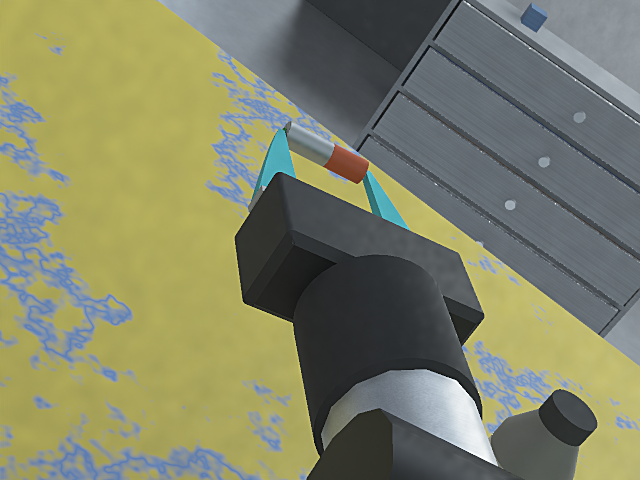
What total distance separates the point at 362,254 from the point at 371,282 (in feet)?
0.108

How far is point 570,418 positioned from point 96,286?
28.0cm

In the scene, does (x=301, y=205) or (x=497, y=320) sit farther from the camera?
(x=497, y=320)

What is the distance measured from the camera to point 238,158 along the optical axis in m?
0.911

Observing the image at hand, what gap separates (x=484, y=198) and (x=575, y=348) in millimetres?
1793

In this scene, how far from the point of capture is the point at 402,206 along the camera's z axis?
1.004 m

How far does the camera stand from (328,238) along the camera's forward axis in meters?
0.511

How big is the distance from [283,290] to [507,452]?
0.677ft

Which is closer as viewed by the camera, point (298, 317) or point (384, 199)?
point (298, 317)

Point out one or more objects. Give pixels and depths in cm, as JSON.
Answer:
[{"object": "battery", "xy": [325, 153], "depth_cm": 63.9}]

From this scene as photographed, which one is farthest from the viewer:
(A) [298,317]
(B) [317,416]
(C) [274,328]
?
(C) [274,328]

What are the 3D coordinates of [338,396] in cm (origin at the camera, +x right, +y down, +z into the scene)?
(0.7, 5.9, 44.7)

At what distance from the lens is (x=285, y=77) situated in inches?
136.08

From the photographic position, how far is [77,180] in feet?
2.520

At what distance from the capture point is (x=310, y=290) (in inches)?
19.80

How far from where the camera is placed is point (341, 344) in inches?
18.19

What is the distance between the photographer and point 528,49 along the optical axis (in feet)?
8.496

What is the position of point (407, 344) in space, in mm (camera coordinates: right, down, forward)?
(33, 40, 452)
